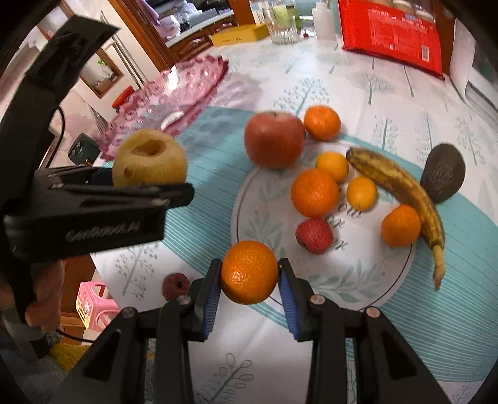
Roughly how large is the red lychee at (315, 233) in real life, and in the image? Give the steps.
Real size ≈ 2.9 cm
Edge pixels: (303, 247), (327, 222)
Size in pixels = √((327 − 303)² + (247 − 222)²) = 35 px
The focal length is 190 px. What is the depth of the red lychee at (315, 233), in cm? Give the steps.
Distance = focal length × real size / size in pixels = 190 × 2.9 / 35 = 15.7 cm
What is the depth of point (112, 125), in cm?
28.8
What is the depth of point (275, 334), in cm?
14.9
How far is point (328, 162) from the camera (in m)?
0.168
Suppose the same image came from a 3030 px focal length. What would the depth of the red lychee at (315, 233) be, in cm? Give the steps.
Distance = focal length × real size / size in pixels = 3030 × 2.9 / 35 = 251.1 cm
